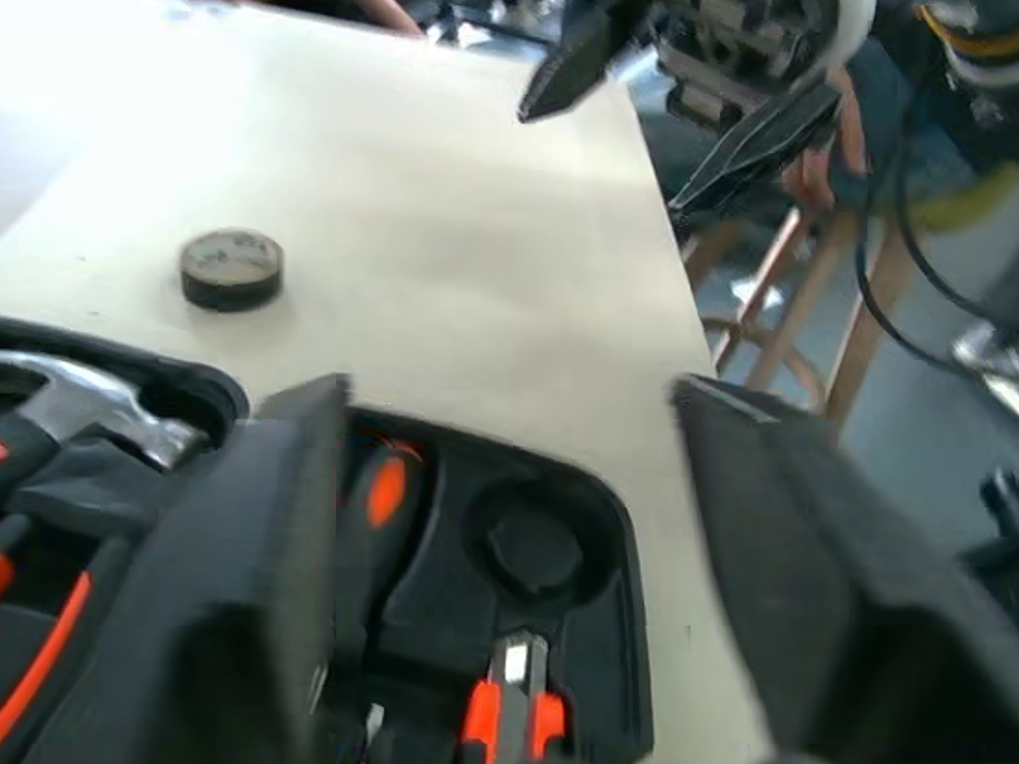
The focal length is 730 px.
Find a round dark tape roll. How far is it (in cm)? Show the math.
Pixel: (229, 268)
Endpoints: (181, 270), (281, 270)
Size in pixels = 281 − 181 = 100 px
Actual size ≈ 4.6 cm
Depth = focal length × actual size ÷ size in pixels = 730 × 4.6 ÷ 100 = 33.6 cm
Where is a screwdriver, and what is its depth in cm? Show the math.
Pixel: (517, 718)
Endpoints: (469, 708), (563, 708)
Size in pixels = 563 − 469 = 94 px
Actual size ≈ 2.8 cm
Depth = focal length × actual size ÷ size in pixels = 730 × 2.8 ÷ 94 = 21.7 cm
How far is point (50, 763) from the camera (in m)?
0.057
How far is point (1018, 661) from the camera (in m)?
0.061
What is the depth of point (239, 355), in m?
0.319
